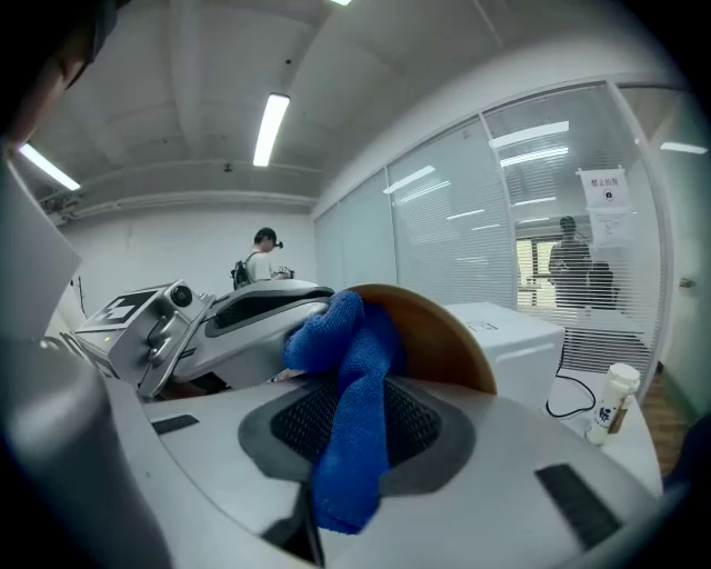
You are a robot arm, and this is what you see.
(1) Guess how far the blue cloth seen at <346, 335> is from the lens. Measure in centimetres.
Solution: 9.2cm
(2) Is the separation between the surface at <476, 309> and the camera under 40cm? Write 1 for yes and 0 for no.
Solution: 0
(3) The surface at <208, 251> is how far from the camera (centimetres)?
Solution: 221.7cm
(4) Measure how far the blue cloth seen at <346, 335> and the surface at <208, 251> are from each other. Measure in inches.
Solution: 130.7in
